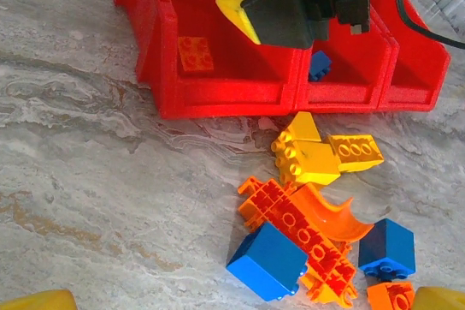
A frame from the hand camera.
Prompt: Which side of the long orange lego located at column 390, row 299 is its far side from the gripper, right or left, as the camera sees it?
Response: right

Prompt: Moving straight at a fixed speed, which of the blue brick located at column 320, row 68 or the blue lego located at column 268, row 262 would take the camera fewer seconds to touch?
Response: the blue lego

Prompt: Which vertical edge of the frame is the closest one to the long orange lego located at column 390, row 299, left or right?
Response: right

Prompt: If the blue brick located at column 320, row 68 and the blue lego located at column 268, row 262 were towed in a line straight toward the camera, would the blue lego located at column 268, row 262 be in front?
Response: yes

